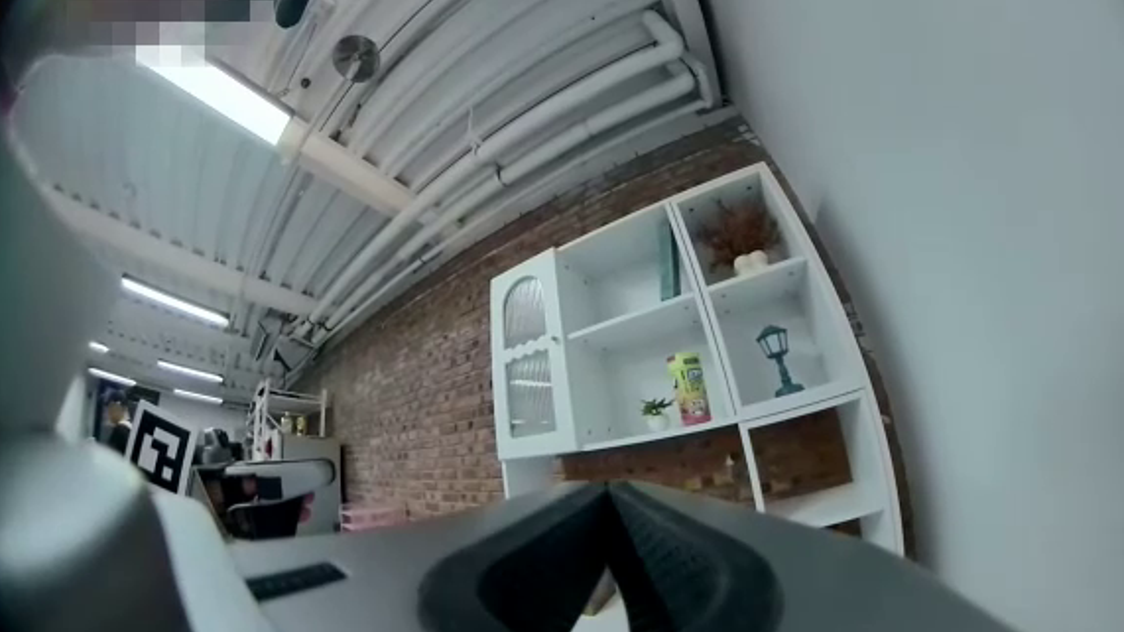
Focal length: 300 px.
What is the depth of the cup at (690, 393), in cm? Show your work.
Actual size ≈ 17.2 cm
Edges: (682, 352), (696, 424)
Size in the image = √((696 − 682)² + (424 − 352)²) = 73 px
Depth = focal length × actual size / size in the image = 300 × 17.2 / 73 = 70.7 cm
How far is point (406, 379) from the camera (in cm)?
177.8
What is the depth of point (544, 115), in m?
1.083
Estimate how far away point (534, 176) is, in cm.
143.1
